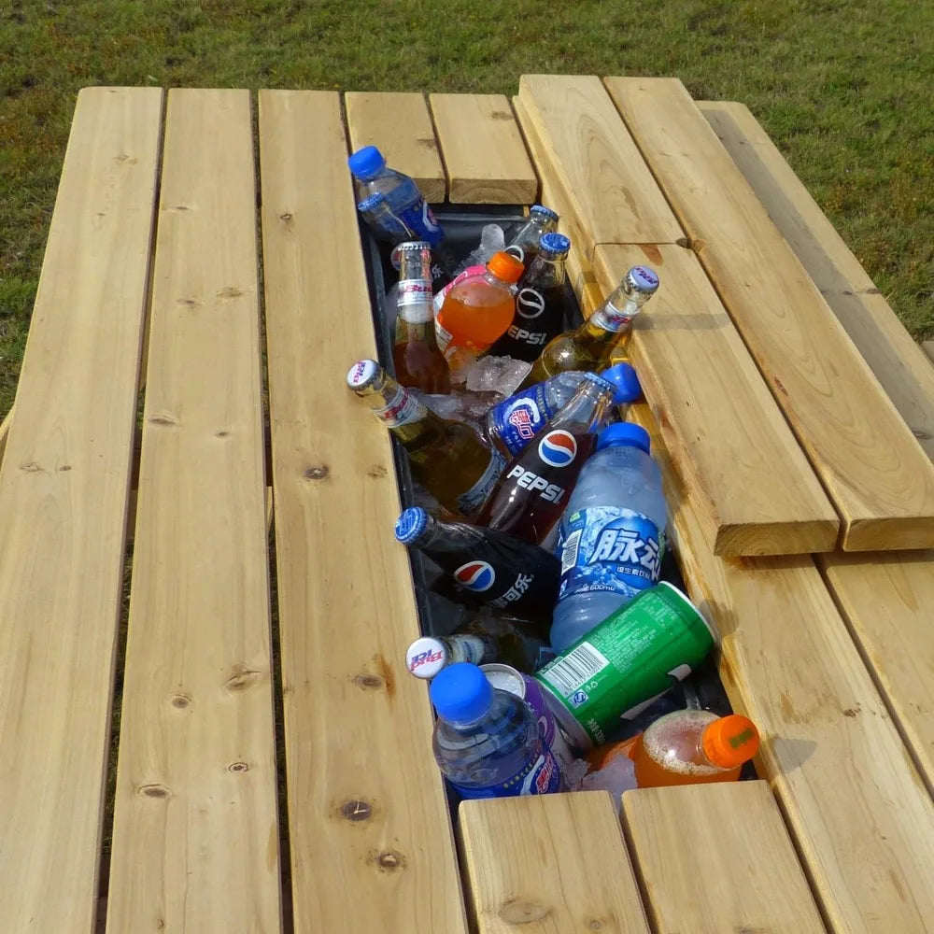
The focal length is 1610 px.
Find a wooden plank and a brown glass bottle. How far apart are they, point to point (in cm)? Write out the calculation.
Wooden plank: at (720, 412), depth ≈ 116.5 cm
Brown glass bottle: at (431, 442), depth ≈ 121.5 cm
Offset in the image plane ≈ 21.1 cm
Depth offset = 121.5 − 116.5 = 5.0 cm
Distance = √(offset in the image plane² + depth offset²) = √(21.1² + 5.0²) = 21.7 cm
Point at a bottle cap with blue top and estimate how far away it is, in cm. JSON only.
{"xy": [461, 693], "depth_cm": 92.8}
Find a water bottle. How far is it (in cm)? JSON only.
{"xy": [609, 534], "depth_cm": 112.1}
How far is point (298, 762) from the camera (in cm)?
98.2
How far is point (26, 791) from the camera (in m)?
0.967
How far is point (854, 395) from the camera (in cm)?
118.2
